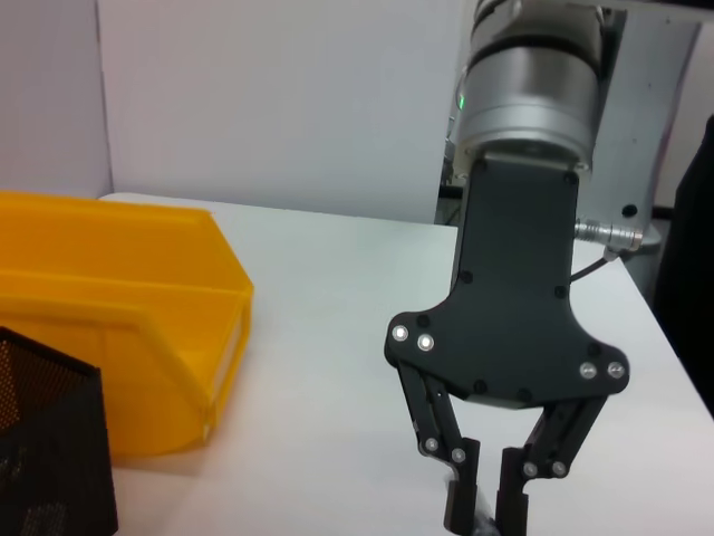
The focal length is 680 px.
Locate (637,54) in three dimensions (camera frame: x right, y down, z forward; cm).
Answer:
(78.0, -58.8, 186.0)

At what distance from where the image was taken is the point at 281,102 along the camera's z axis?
0.79 meters

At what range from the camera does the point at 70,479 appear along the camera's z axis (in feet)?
1.09

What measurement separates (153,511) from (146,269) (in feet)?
0.58

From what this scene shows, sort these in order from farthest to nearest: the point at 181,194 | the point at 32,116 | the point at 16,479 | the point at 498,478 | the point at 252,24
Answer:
the point at 181,194
the point at 252,24
the point at 32,116
the point at 498,478
the point at 16,479

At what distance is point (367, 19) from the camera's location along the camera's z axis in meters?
0.75

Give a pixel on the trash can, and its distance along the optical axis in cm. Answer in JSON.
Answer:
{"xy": [113, 324], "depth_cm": 37.3}

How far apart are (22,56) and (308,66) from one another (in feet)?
0.96

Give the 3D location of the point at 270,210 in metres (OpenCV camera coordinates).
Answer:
(-0.093, -0.072, 0.801)

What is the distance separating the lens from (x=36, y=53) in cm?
63.7

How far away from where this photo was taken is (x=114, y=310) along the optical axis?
1.194 ft

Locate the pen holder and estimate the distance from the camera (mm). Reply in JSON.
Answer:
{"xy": [46, 446], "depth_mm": 311}

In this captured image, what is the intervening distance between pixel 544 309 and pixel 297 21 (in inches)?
23.51

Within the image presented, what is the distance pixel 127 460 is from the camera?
42.9 cm

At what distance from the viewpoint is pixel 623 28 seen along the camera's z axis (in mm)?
1836

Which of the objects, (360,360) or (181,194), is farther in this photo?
(181,194)

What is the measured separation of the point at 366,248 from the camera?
0.73m

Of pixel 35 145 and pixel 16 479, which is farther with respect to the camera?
pixel 35 145

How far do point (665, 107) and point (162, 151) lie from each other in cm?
159.2
